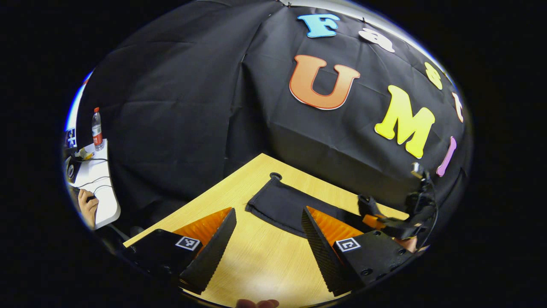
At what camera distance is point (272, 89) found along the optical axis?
1.869 ft

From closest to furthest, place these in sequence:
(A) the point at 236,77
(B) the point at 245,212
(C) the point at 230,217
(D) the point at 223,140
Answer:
(C) the point at 230,217 < (B) the point at 245,212 < (A) the point at 236,77 < (D) the point at 223,140

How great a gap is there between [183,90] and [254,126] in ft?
1.359

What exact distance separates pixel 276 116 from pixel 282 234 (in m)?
0.536

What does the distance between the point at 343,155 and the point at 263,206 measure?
41.9 cm

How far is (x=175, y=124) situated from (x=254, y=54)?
54.4 cm

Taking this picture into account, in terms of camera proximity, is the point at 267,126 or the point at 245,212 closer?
the point at 245,212

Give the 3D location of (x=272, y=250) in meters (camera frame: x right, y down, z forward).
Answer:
(-0.001, 0.246, 0.246)

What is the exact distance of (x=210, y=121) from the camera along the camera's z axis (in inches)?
23.91

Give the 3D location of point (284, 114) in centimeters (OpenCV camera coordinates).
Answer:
(5.1, -22.0, 59.6)

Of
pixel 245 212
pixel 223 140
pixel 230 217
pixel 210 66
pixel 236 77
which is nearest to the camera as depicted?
pixel 230 217

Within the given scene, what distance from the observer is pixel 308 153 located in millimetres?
617

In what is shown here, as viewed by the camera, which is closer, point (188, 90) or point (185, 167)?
point (188, 90)

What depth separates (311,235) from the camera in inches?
4.03

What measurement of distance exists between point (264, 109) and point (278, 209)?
498mm

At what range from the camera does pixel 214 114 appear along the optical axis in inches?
23.64

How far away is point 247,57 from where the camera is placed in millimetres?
512

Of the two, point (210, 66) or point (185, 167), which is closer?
point (210, 66)

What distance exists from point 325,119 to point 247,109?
15.12 inches

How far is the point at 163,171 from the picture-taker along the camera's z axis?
1.805 feet

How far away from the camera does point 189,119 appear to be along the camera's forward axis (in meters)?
0.531

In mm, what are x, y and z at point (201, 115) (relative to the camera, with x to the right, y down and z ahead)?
(-342, -219, 560)

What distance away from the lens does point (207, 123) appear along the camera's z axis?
602mm
